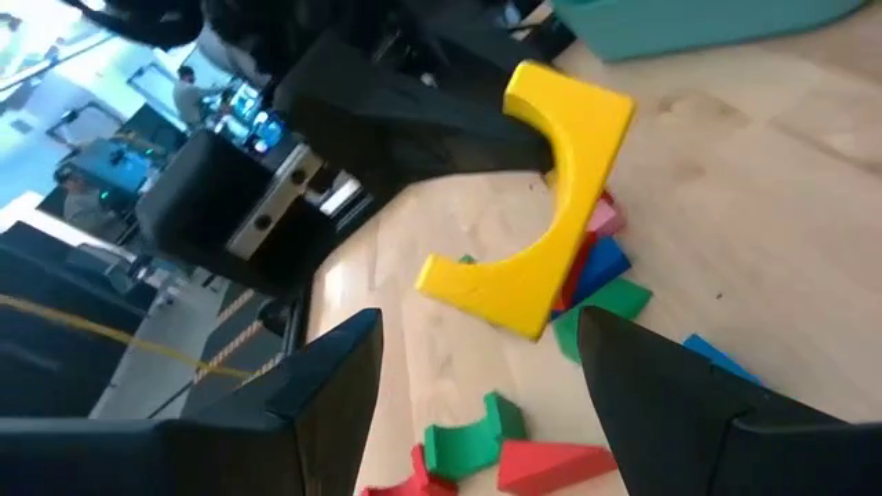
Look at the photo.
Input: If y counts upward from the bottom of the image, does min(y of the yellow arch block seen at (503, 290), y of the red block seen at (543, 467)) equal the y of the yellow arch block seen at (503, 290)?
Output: no
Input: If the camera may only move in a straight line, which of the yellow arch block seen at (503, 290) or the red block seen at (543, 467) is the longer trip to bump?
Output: the red block
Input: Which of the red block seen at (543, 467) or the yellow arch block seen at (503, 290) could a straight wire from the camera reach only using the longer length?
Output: the red block
